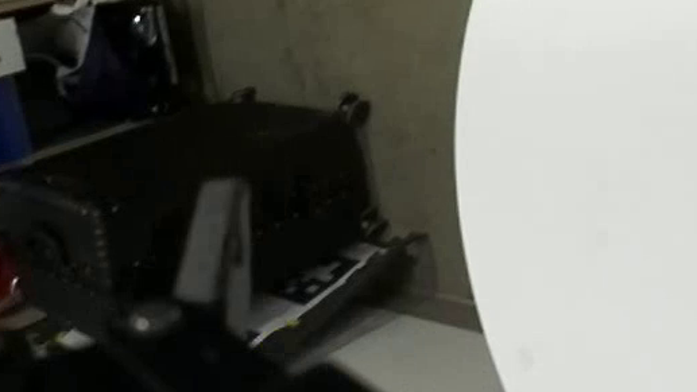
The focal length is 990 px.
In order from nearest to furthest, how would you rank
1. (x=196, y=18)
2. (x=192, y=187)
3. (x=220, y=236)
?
(x=220, y=236)
(x=192, y=187)
(x=196, y=18)

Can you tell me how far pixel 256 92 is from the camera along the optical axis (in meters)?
2.62

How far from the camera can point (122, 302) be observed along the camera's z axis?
6.574 ft

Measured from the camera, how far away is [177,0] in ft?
9.08

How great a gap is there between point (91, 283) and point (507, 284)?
54.13 inches

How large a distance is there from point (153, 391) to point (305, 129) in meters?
2.08

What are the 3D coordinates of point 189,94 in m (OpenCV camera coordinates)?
(-0.467, -0.298, 2.874)

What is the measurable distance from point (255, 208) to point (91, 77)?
945 millimetres

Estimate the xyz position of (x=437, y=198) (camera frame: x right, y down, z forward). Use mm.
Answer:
(197, 4, 2216)

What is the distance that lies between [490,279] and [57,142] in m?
2.15

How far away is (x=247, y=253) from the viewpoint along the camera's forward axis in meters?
0.15

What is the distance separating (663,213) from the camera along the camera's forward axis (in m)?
0.73

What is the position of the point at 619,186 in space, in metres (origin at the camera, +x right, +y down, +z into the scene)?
(0.203, -0.008, 0.748)

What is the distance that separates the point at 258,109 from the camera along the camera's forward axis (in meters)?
2.54

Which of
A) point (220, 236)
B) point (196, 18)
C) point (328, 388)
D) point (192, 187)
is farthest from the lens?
point (196, 18)

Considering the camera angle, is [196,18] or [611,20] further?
[196,18]

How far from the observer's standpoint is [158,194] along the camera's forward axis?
2011 millimetres

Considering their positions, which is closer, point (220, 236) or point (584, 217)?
point (220, 236)

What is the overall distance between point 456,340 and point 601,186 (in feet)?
4.17

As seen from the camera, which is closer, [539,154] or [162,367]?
[162,367]

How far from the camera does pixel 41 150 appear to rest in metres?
2.77

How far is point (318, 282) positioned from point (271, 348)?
0.642ft

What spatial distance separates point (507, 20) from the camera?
2.527 ft
